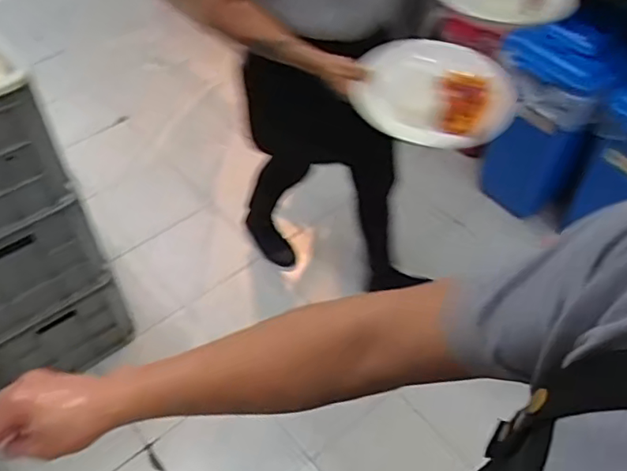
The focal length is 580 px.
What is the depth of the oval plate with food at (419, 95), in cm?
100.5
